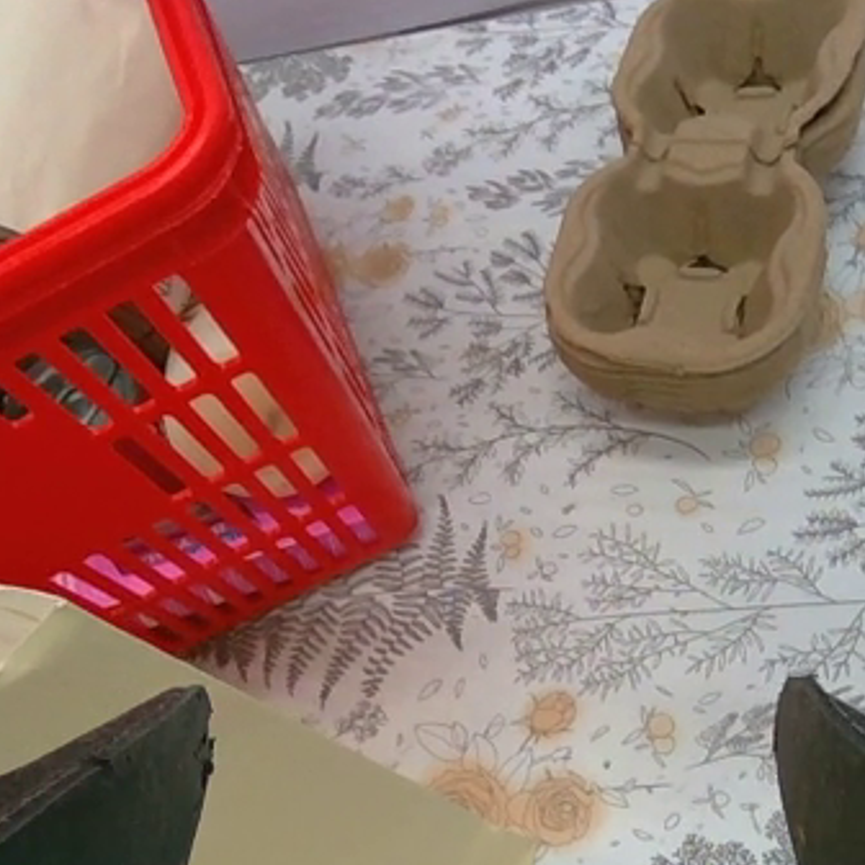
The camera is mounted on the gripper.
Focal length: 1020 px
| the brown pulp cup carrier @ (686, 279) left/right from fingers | Right: 8.1 cm |
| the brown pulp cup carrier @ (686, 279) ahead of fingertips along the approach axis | 30.3 cm |
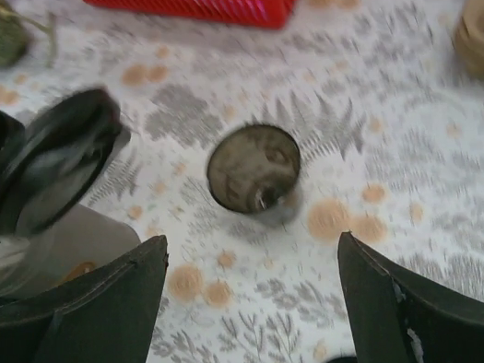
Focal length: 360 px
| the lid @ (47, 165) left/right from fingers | Left: 8.4 cm |
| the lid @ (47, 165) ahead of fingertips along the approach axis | 2.3 cm |
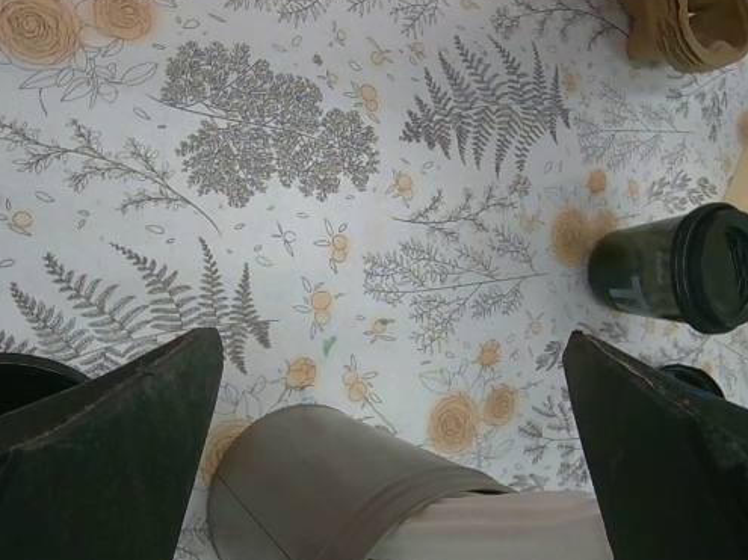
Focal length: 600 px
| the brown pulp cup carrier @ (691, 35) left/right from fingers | Right: 21.5 cm |
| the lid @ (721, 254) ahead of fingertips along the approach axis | 17.7 cm |
